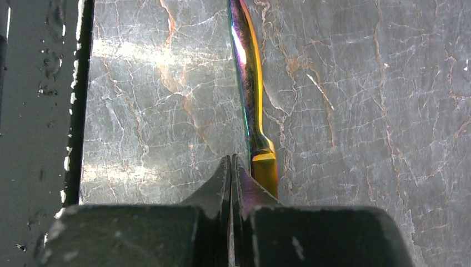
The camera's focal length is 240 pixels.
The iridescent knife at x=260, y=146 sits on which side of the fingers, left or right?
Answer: right
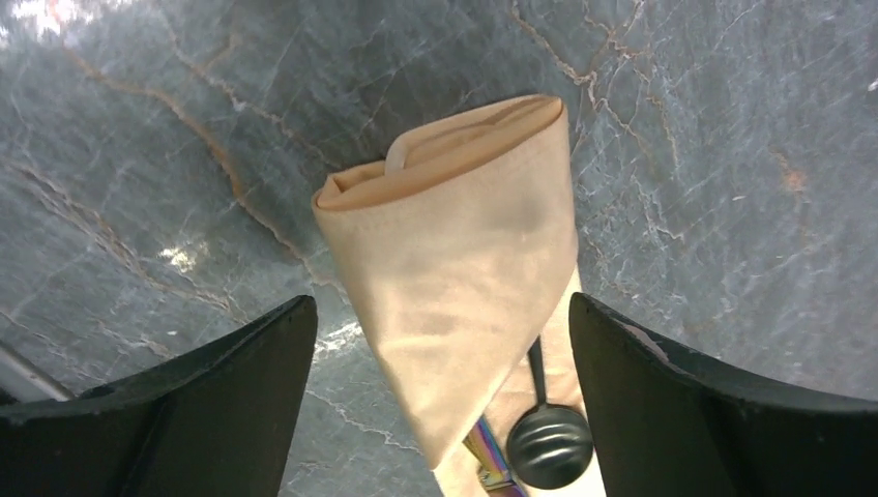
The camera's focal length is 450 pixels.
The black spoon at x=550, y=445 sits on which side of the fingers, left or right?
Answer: right
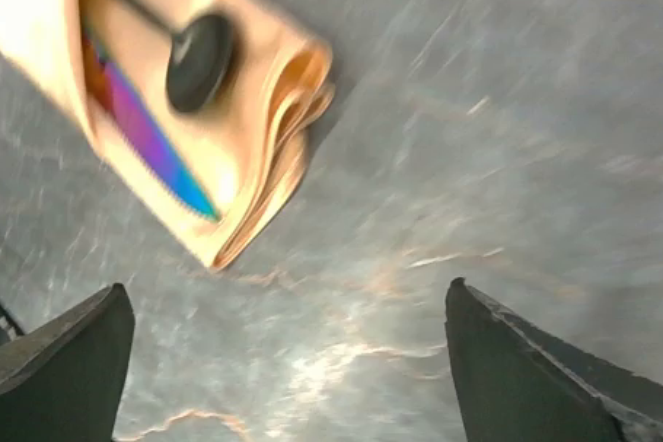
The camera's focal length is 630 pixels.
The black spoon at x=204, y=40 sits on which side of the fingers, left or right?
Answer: left
